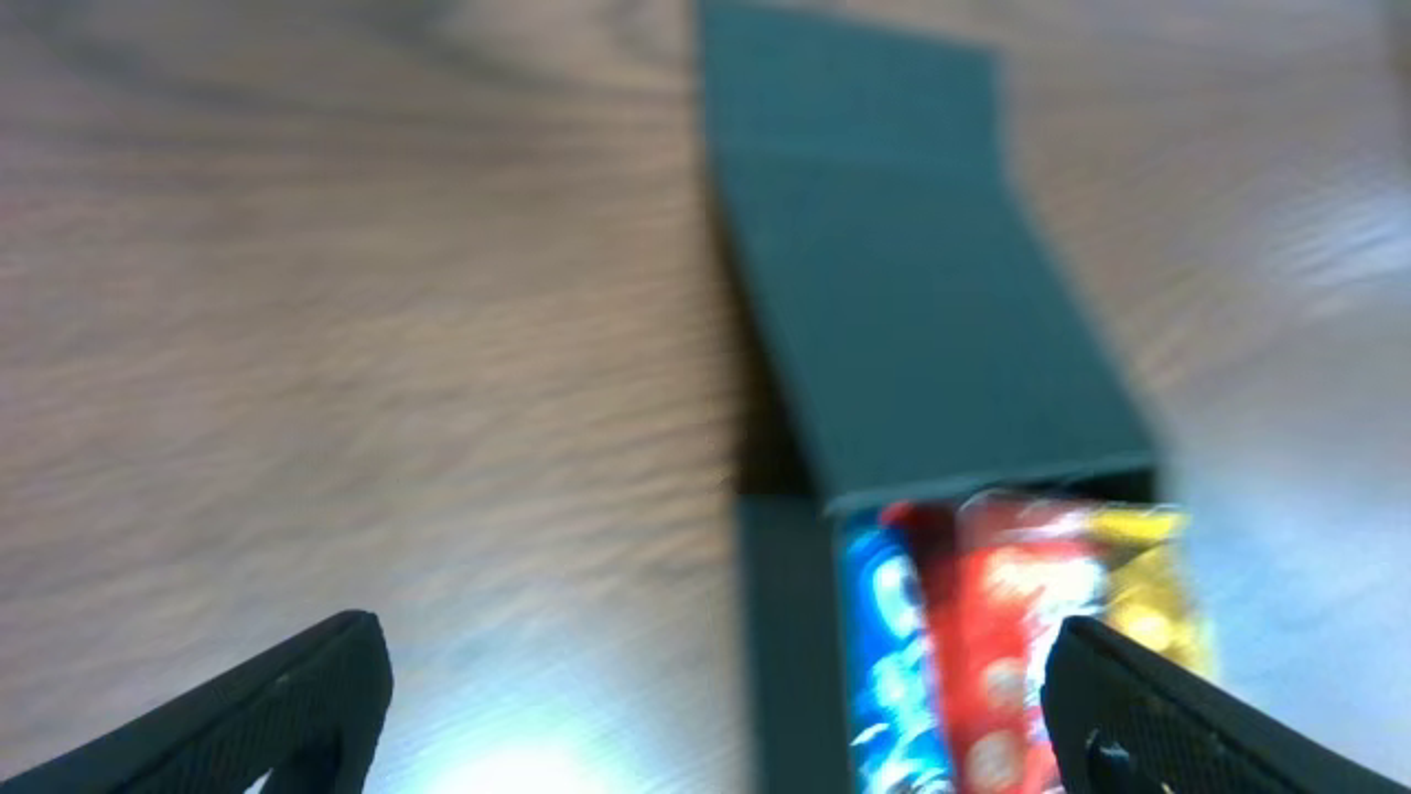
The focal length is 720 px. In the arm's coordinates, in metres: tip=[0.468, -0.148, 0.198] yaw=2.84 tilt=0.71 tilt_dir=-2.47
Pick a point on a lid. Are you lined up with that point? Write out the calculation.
Lid: at (953, 384)
Going straight down, the gripper lands at: (476, 534)
Error right in the picture ≈ 0.187 m
Error up in the picture ≈ 0.065 m
Picture right, in the arm's axes = (cos(yaw), sin(yaw)) = (cos(2.84), sin(2.84)) = (-0.955, 0.297)
Picture up, in the arm's axes = (-sin(yaw), cos(yaw)) = (-0.297, -0.955)
Move = error right × picture right + error up × picture up = 0.187 × (-0.955, 0.297) + 0.065 × (-0.297, -0.955) = (-0.198, -0.007) m
Goal = tip + move = (0.468, -0.148) + (-0.198, -0.007) = (0.270, -0.155) m
Length of the move = √((-0.198)² + (-0.007)²) = 0.198 m
Lined up (within 0.02 m)? 0.198 ≥ 0.02, so no
